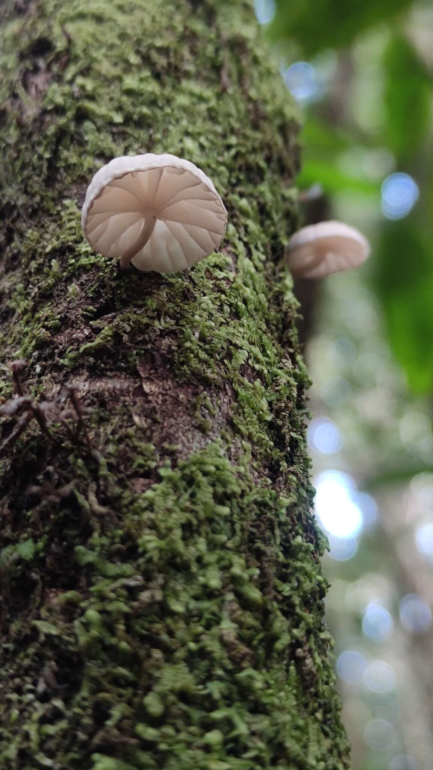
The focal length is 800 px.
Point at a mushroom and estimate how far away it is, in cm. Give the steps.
Pixel: (153, 213)
Edge pixels: (84, 202), (226, 222)
Span in the image = √((226 − 84)² + (222 − 202)²) = 143 px
Real span ≈ 1.8 cm
Depth = focal length × real span ÷ span in the image = 800 × 1.8 ÷ 143 = 10.1 cm
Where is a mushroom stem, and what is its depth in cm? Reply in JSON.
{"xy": [138, 242], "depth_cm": 10.0}
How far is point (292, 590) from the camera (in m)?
0.089
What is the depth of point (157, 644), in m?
0.079
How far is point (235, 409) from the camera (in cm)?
9.8
